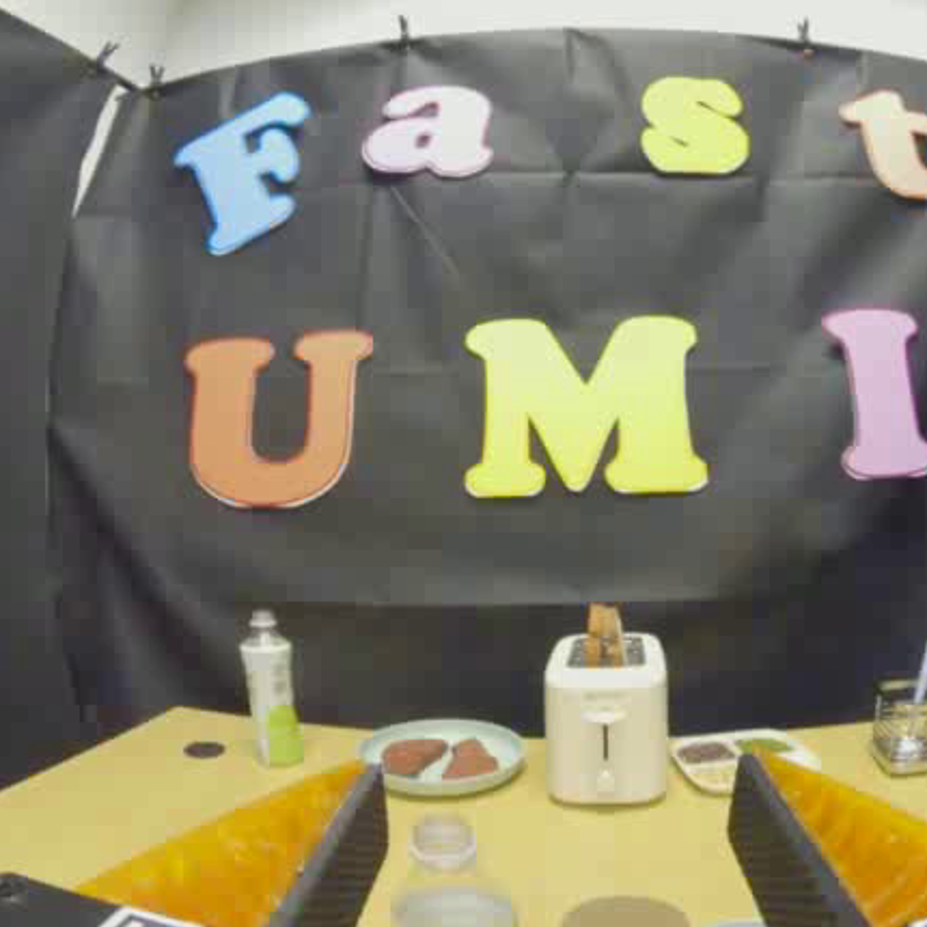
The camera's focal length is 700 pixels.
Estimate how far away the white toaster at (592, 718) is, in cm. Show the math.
True size ≈ 12.4 cm
Edge pixels: (544, 718), (667, 718)
Size in pixels = 667 − 544 = 123 px
Distance from the camera = focal length × true size ÷ size in pixels = 700 × 12.4 ÷ 123 = 70.6 cm
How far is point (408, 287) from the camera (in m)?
1.040
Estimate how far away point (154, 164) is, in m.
1.017
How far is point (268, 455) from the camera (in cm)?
100.5
